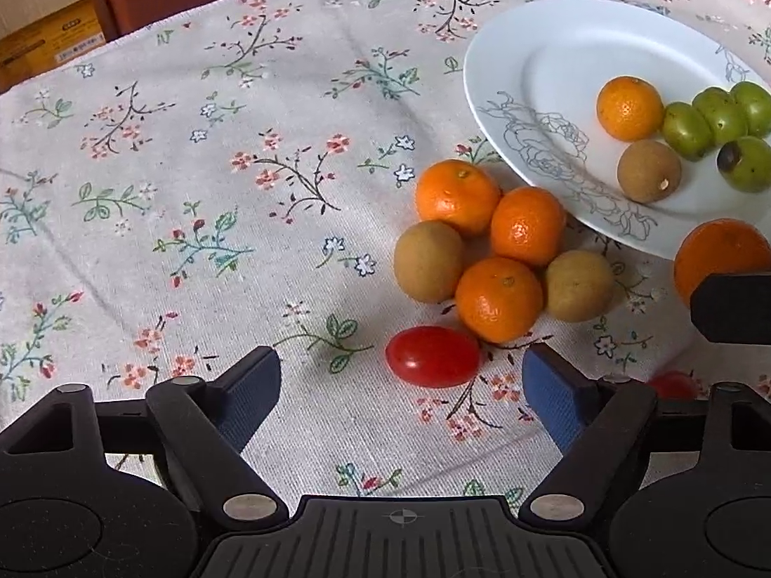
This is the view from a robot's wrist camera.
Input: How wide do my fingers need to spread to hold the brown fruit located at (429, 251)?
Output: 2.5 cm
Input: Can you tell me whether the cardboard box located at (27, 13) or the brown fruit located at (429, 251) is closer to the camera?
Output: the brown fruit
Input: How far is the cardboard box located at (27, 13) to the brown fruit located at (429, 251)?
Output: 40.2 cm
